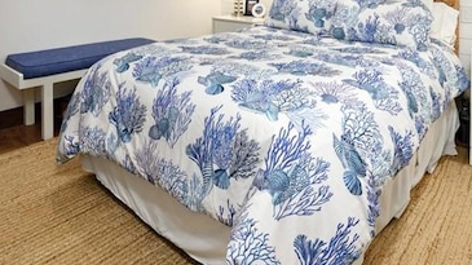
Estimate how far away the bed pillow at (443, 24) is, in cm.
310.7
